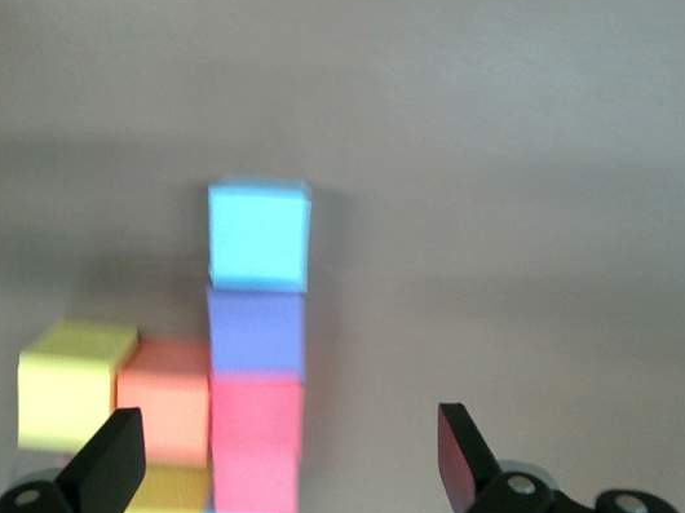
[request] Side of the pink block at x=257, y=410 with respect to the end effector: left or right?
a. right b. left
[reply] b. left
[request] you need to point at the blue block at x=260, y=217 - up or down in your camera picture?
a. up b. down
[reply] a. up
[request] I want to know how far the red block at x=164, y=379 is from the camera.
a. 34.0 cm b. 71.3 cm
[reply] a. 34.0 cm
[request] From the fingertips, how far forward (along the gripper axis) is the pink block at x=257, y=410?
a. 8.0 cm b. 36.1 cm c. 3.7 cm d. 16.9 cm
[reply] d. 16.9 cm
